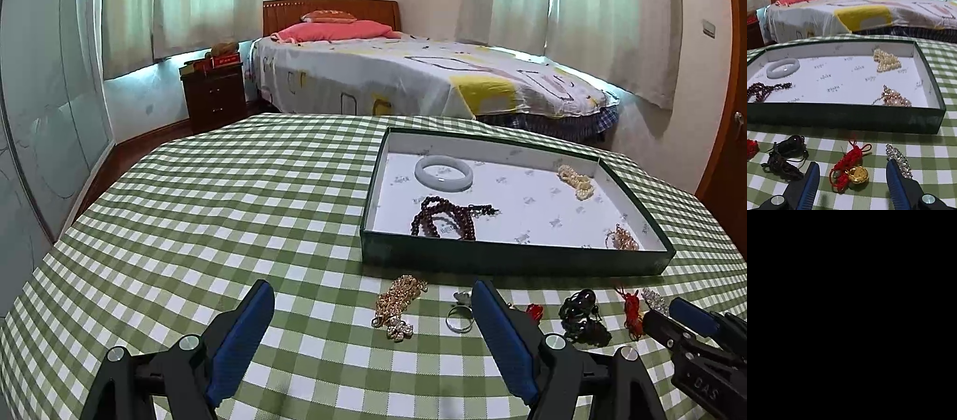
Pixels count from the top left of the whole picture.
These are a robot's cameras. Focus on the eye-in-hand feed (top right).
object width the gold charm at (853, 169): 0.017 meters
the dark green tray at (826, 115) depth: 0.180 meters
